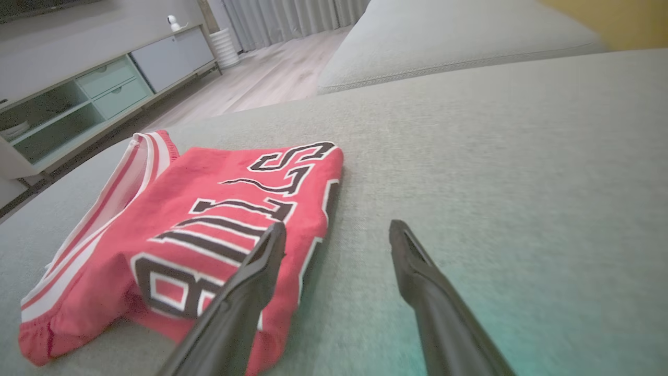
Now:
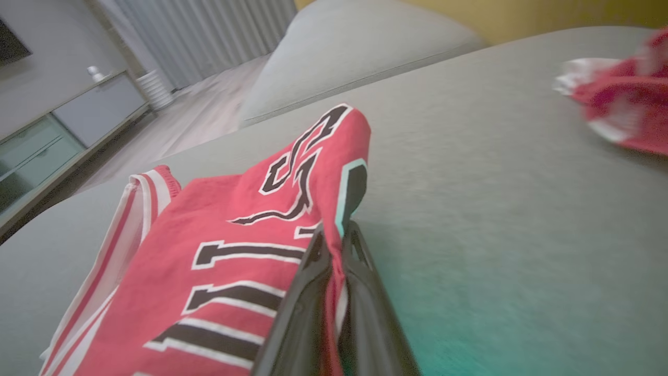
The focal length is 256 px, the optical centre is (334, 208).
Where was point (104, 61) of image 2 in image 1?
[182, 12]
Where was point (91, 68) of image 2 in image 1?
[170, 16]
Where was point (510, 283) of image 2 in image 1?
out of view
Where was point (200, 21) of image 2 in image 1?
out of view
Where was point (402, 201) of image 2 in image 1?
[556, 192]
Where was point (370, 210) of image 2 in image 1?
[515, 195]
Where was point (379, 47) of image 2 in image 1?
[485, 32]
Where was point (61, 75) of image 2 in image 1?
[143, 19]
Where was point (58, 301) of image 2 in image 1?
hidden
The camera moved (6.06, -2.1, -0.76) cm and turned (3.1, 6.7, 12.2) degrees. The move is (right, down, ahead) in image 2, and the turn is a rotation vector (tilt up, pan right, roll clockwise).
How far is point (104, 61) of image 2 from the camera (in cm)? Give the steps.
In image 1: (182, 12)
Lens distortion: too large to triangulate
Depth ≈ 240.5 cm
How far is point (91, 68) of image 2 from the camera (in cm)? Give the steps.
In image 1: (170, 16)
Lens distortion: too large to triangulate
Depth ≈ 218.1 cm
